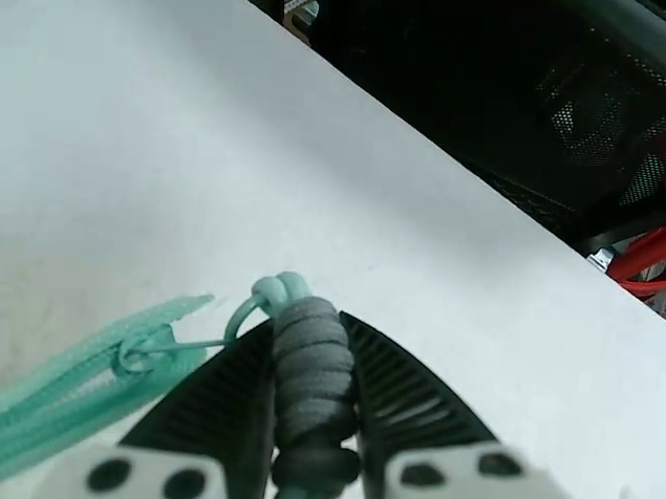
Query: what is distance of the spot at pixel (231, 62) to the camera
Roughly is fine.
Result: 45 centimetres, roughly.
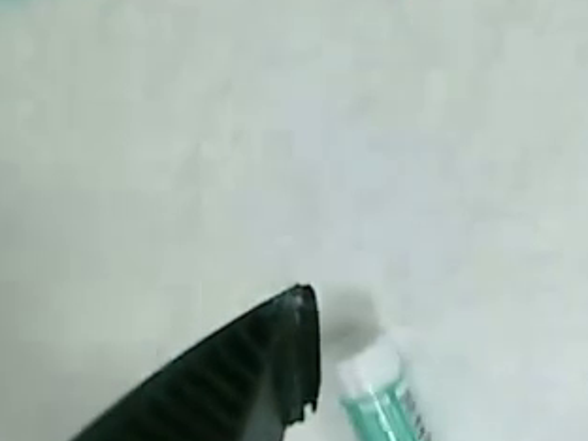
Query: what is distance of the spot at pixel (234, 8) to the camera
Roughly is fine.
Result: 23 centimetres, roughly.
